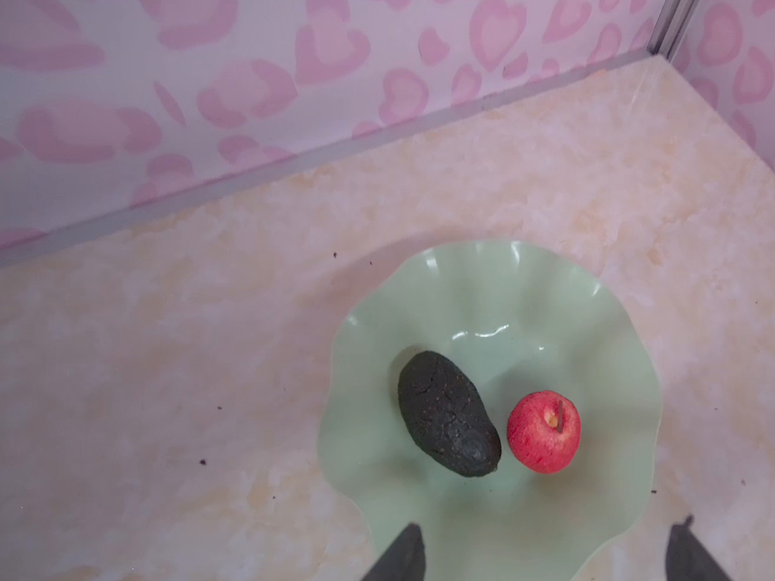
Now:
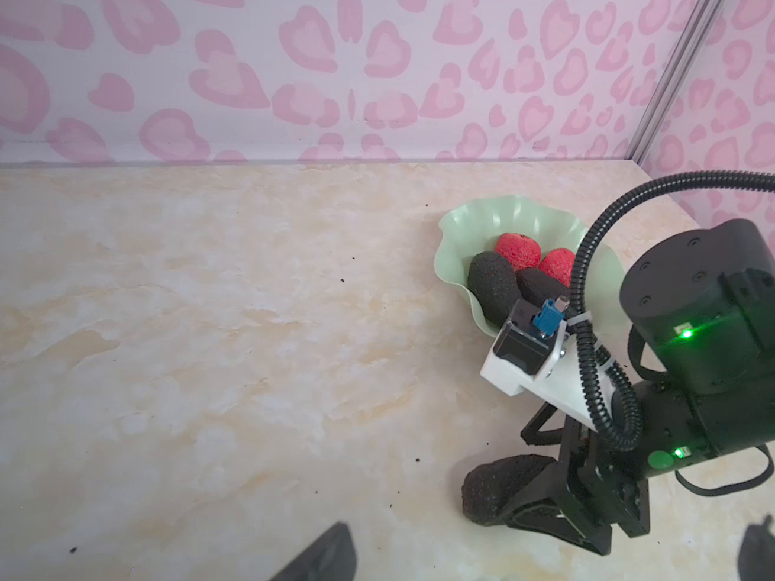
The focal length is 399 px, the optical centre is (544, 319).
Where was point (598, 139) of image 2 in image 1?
[606, 31]
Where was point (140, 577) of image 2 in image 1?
out of view
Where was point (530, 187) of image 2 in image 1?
[501, 162]
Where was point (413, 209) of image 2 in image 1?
[313, 270]
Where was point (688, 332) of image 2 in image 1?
moved
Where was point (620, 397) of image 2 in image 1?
out of view
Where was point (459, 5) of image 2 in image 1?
out of view
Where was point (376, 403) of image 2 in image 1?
out of view
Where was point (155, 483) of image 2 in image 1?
out of view
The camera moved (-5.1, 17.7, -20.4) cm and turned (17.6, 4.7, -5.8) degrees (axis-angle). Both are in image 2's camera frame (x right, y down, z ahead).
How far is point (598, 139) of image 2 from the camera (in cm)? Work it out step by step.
Match in image 1: (606, 31)
Lens distortion: small, but non-square pixels can throw off triangulation
Depth ≈ 82.9 cm
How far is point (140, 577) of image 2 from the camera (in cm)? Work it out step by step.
Match in image 1: out of view, so can't triangulate
Depth ≈ 23.5 cm
